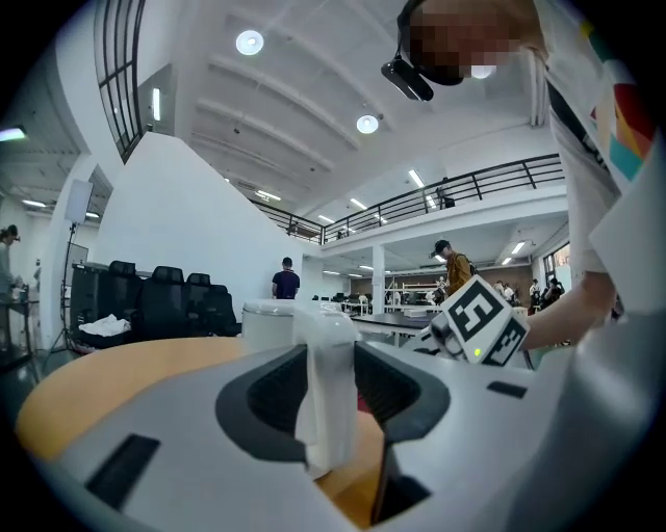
In camera coordinates, point [263, 184] has a depth of 7.22 m.
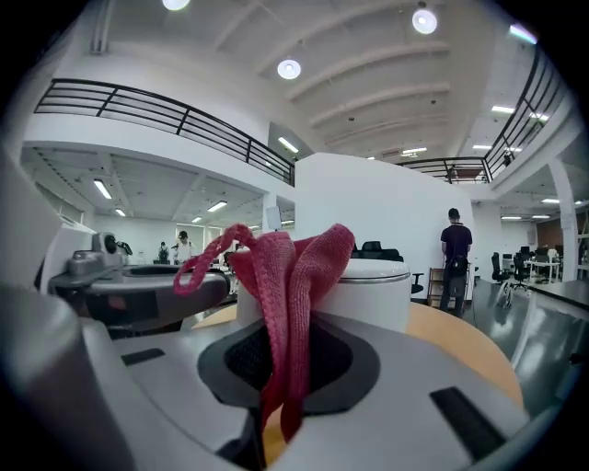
In camera coordinates, point [270, 181] has a depth of 3.25 m.
